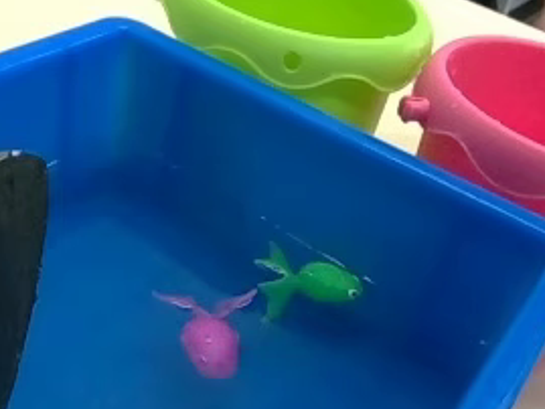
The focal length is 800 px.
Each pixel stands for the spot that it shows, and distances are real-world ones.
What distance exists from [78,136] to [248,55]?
77 mm

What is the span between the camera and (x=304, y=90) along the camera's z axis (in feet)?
1.07

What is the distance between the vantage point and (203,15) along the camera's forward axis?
33.2 cm

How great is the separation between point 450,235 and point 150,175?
13.5 cm

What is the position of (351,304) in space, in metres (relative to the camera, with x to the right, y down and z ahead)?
(0.029, 0.038, 0.305)

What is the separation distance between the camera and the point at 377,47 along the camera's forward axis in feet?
1.09

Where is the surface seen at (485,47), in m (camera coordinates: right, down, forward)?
(0.095, -0.071, 0.358)

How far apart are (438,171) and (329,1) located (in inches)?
6.24

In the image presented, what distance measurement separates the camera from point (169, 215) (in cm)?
34.4

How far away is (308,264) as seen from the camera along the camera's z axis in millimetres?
313

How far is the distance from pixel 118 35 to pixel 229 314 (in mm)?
121

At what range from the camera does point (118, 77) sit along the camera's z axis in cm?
33.4

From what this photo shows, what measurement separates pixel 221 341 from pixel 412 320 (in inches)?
2.78

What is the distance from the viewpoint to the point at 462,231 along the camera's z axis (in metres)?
0.28

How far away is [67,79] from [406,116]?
134mm

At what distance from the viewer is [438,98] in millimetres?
313

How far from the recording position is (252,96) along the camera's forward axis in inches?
12.13

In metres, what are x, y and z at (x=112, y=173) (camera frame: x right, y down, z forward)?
(-0.071, -0.014, 0.350)
